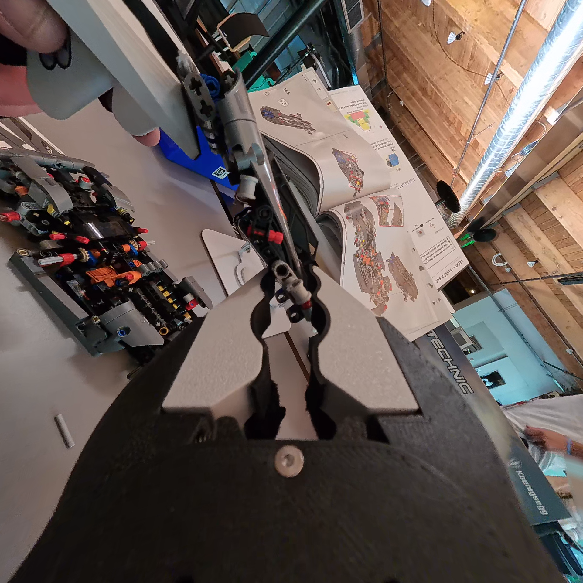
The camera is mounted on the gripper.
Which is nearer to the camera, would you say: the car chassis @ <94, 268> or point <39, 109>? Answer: point <39, 109>
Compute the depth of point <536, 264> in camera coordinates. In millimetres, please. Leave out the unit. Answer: 4812
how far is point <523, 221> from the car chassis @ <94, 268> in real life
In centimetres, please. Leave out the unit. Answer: 624
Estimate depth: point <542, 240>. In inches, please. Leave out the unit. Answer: 171
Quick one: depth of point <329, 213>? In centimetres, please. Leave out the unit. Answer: 34
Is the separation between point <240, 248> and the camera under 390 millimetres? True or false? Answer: false
